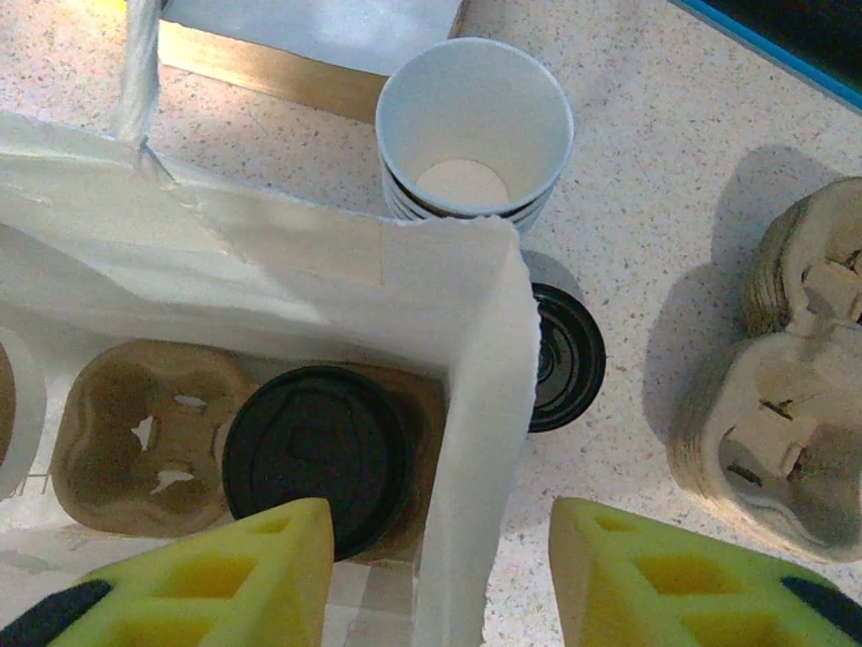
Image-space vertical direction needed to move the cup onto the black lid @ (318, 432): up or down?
down
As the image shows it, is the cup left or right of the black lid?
right
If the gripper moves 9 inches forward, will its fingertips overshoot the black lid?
yes
